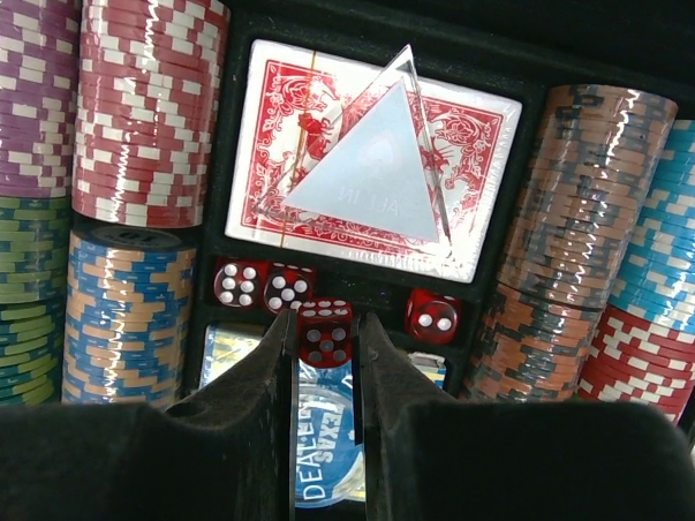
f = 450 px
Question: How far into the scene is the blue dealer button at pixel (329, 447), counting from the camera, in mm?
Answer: 174 mm

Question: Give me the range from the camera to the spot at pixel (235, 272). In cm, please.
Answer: 15.7 cm

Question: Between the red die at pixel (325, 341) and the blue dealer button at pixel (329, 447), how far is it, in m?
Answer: 0.057 m

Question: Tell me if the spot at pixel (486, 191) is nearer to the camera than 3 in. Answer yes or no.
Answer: no

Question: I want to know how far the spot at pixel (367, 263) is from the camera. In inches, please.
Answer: 6.5 in

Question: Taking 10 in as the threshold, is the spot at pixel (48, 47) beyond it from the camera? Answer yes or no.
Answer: no

